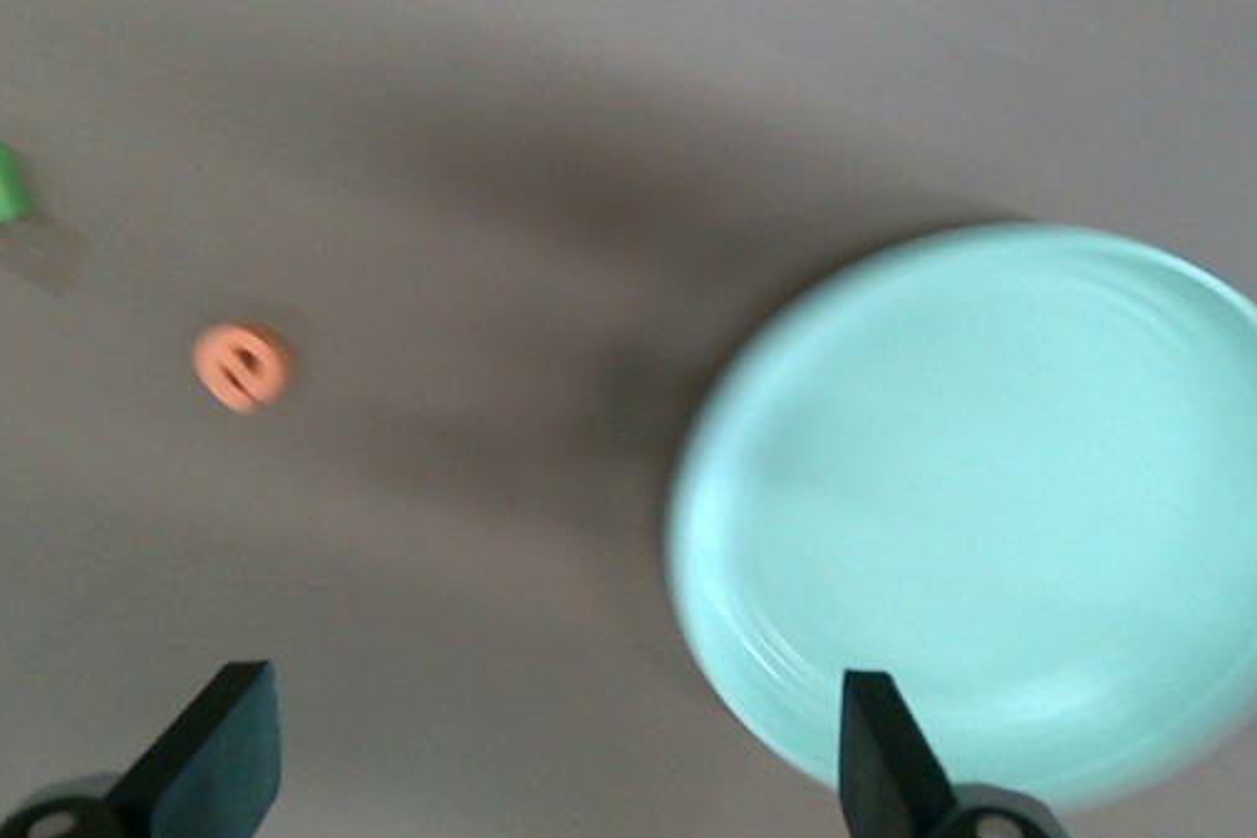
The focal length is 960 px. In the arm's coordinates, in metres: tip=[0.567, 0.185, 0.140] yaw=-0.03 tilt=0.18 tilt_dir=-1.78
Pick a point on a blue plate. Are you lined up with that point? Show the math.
Blue plate: pixel (1025, 472)
Spot straight below the gripper: (606, 396)
Error right in the image: about 0.134 m
Error up in the image: about -0.025 m
Image right, in the arm's axes = (cos(yaw), sin(yaw)) = (cos(-0.03), sin(-0.03)) = (1.000, -0.030)
Image up, in the arm's axes = (-sin(yaw), cos(yaw)) = (0.030, 1.000)
Move = error right * image right + error up * image up = 0.134 * (1.000, -0.030) + (-0.025) * (0.030, 1.000) = (0.133, -0.029) m
New position = tip + move = (0.567, 0.185) + (0.133, -0.029) = (0.700, 0.156) m
Distance to move = sqrt(0.133^2 + (-0.029)^2) = 0.136 m
Lined up (within 0.02 m)? 0.136 >= 0.02, so no
